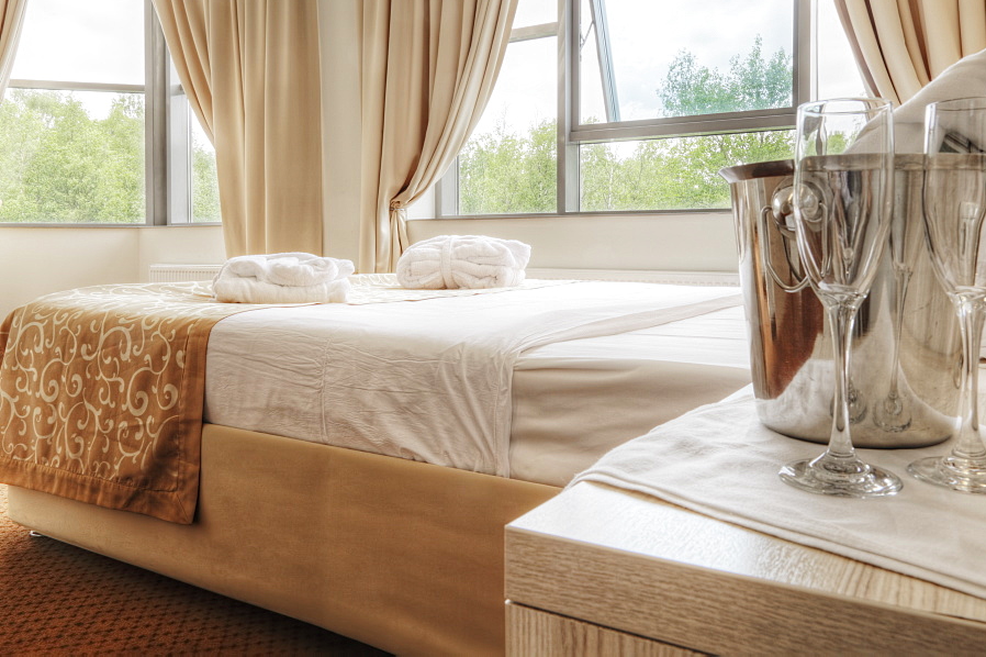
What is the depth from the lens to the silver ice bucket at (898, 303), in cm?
50.1
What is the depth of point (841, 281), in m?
0.407
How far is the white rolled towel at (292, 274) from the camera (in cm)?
181.1
